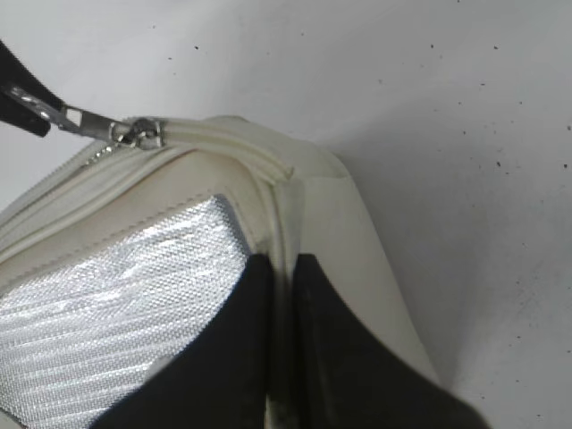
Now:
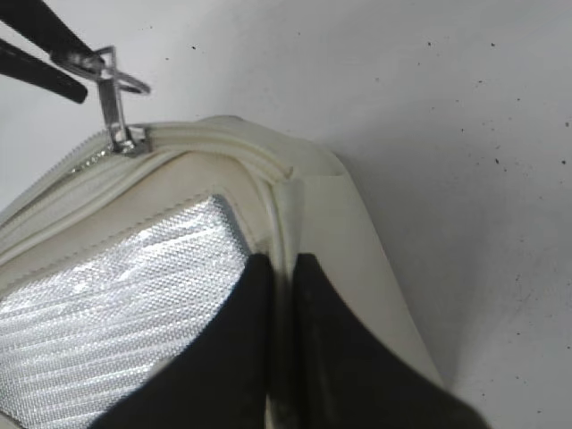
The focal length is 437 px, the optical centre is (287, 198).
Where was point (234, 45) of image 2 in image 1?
[236, 45]
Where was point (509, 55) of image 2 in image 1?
[512, 58]
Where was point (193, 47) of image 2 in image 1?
[196, 47]
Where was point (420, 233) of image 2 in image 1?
[421, 236]
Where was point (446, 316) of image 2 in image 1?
[446, 319]
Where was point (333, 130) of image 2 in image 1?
[335, 131]
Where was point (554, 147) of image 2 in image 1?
[556, 150]
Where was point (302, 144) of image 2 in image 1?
[303, 145]
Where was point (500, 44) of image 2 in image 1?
[502, 45]
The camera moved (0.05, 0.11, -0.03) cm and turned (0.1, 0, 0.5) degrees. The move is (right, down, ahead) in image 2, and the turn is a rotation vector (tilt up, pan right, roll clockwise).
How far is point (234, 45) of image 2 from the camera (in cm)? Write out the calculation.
Same point in image 1: (236, 45)
Lens distortion: small
Without the rotation = (236, 45) rotated by (-0.1, 0, -0.5) degrees = (235, 46)
Disparity in x = 235 − 234 = 1 px, too small to triangulate
Depth ≈ 26.5 cm
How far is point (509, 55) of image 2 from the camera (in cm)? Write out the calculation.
Same point in image 1: (512, 58)
Lens distortion: small
Without the rotation = (512, 58) rotated by (-0.1, 0, -0.5) degrees = (511, 57)
Disparity in x = 511 − 509 = 2 px, too small to triangulate
Depth ≈ 22.8 cm
